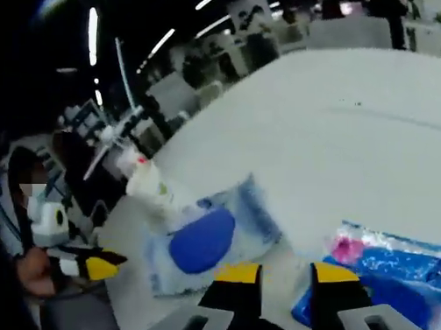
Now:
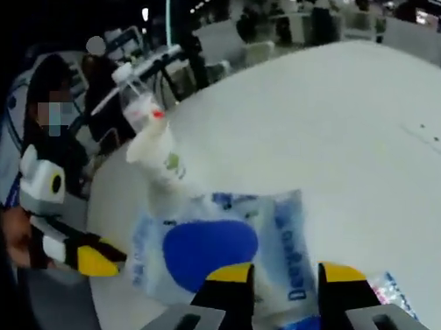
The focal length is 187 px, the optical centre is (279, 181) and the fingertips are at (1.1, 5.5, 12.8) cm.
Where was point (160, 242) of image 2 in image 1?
[166, 251]
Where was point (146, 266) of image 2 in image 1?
[159, 272]
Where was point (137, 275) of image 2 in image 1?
[154, 282]
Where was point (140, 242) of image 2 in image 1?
[150, 256]
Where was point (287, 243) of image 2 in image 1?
[253, 210]
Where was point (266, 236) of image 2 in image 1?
[238, 212]
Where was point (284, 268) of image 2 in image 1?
[256, 226]
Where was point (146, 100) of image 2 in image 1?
[131, 151]
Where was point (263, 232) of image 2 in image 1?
[236, 210]
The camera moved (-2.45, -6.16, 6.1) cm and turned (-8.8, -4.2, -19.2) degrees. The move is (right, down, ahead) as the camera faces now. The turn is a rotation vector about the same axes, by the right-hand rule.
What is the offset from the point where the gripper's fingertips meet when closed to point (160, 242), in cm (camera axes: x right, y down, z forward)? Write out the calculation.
In image 1: (166, 251)
Lens distortion: too large to triangulate
Estimated depth: about 17.7 cm
Right of the camera: about -14.0 cm
Down from the camera: about 7.2 cm
From the fingertips = (right, down, depth) - fingertips = (-14.0, 7.2, 17.7) - (1.1, 5.5, 12.8) = (-15.1, 1.7, 4.9) cm
Between the fingers? no
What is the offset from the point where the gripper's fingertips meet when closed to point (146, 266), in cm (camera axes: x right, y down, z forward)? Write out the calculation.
In image 1: (159, 272)
Lens distortion: too large to triangulate
Estimated depth: about 15.6 cm
Right of the camera: about -15.2 cm
Down from the camera: about 9.7 cm
From the fingertips = (right, down, depth) - fingertips = (-15.2, 9.7, 15.6) - (1.1, 5.5, 12.8) = (-16.3, 4.2, 2.8) cm
Between the fingers? no
